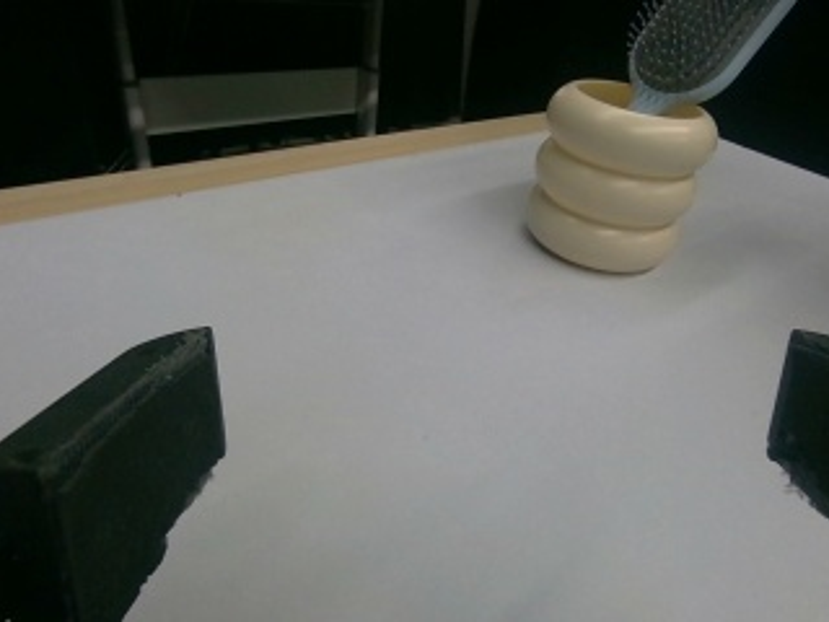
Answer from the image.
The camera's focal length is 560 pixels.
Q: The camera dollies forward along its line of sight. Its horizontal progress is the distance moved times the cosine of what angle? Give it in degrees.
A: 36 deg
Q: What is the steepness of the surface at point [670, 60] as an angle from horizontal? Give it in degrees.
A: 62 deg
